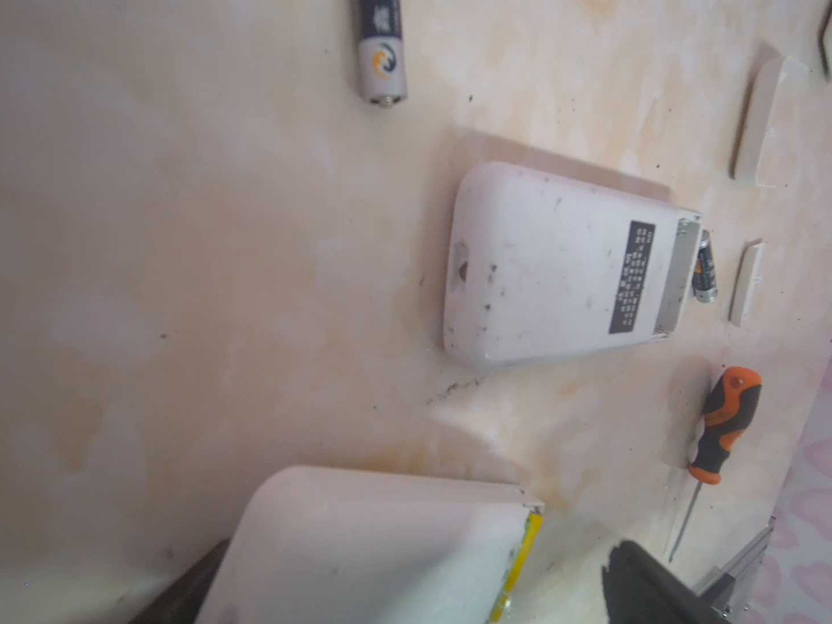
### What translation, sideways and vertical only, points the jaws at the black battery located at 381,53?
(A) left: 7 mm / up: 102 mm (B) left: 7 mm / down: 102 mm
(A)

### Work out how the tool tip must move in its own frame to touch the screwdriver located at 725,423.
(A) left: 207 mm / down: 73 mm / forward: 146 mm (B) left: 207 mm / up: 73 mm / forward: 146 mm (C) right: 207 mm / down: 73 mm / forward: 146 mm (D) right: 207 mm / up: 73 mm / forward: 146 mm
(C)

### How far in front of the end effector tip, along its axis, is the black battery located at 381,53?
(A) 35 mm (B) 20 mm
(A)

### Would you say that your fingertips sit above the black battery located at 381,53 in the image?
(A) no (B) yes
(A)

